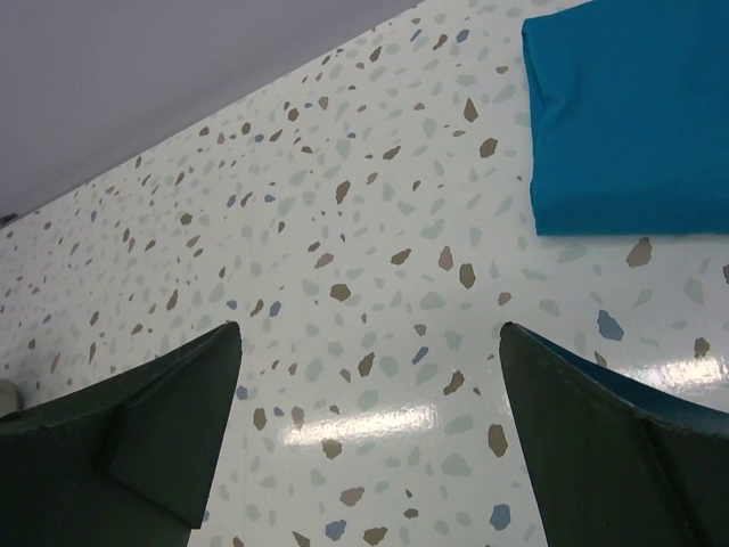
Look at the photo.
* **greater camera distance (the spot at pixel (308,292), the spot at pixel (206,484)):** spot at pixel (308,292)
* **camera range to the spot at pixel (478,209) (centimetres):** 36
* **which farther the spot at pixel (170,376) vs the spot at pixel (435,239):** spot at pixel (435,239)
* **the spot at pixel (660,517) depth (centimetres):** 7
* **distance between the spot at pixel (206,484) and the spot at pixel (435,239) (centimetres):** 28
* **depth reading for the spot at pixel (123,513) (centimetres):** 8
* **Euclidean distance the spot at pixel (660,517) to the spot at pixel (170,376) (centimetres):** 9
